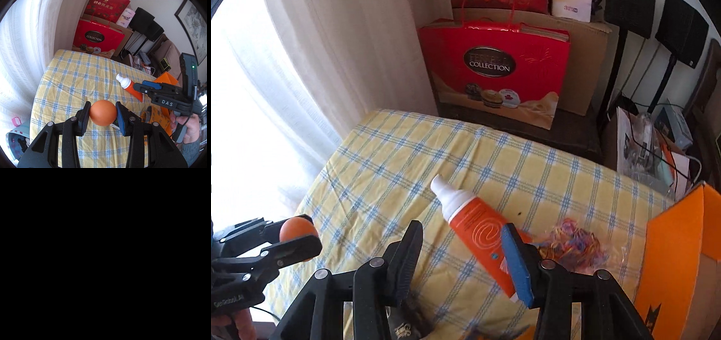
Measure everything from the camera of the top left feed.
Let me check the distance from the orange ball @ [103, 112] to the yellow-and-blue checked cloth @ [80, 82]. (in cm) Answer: 12.4 cm
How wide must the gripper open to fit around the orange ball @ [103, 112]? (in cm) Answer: 3.7 cm
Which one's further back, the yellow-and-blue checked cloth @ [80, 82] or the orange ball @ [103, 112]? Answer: the yellow-and-blue checked cloth
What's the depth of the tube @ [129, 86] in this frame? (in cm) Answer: 22.0 cm
